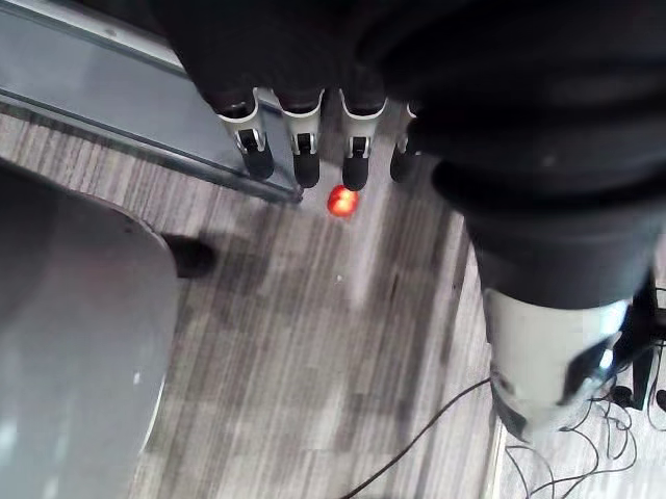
How far is the surface at [447, 243] from where the picture was taken?
Answer:
around 71.3 cm
For this image, determine the depth of the surface at [379, 471].
Answer:
around 65.0 cm
Distance of the surface at [272, 24] from the lens?
Answer:
around 6.3 cm
The surface at [366, 72] is less than 10 cm from camera, true? Return a boolean.
Answer:
true
Tell me the distance from the camera to the surface at [226, 224].
Answer:
around 55.3 cm
